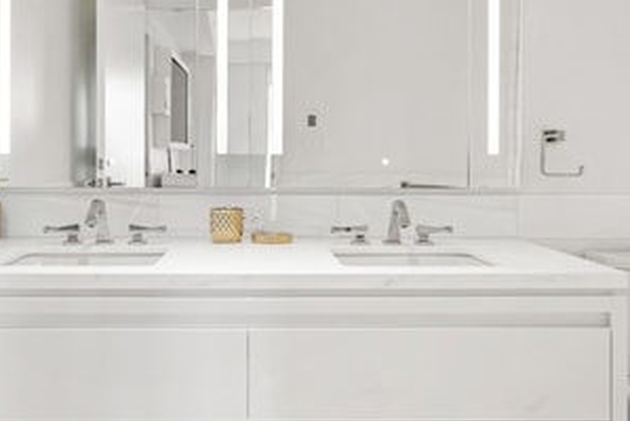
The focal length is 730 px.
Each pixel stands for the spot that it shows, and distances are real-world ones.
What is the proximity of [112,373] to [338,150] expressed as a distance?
1.03m

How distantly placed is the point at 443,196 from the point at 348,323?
81 centimetres

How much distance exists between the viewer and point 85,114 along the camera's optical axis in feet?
7.50

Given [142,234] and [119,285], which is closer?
[119,285]

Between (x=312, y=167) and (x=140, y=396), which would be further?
(x=312, y=167)

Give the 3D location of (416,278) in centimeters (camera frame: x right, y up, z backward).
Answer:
(24, -16, -176)

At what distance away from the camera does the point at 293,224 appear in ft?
7.84

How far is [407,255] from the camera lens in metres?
2.21

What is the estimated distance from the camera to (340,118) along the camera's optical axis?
2.34 meters

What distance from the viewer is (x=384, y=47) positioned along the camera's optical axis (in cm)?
233

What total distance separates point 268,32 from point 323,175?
494 millimetres

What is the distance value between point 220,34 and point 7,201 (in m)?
0.88

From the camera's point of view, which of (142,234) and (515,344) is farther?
(142,234)

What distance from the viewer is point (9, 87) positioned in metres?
2.25

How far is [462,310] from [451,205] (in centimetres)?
70

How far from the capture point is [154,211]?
2356 millimetres

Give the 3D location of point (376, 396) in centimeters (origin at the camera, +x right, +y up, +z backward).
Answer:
(14, -43, -176)

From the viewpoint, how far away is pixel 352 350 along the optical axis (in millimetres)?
1750

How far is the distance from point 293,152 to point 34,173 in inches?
32.9

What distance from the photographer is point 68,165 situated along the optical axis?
228 cm

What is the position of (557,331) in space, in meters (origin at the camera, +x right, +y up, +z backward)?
(0.57, -0.28, -1.80)
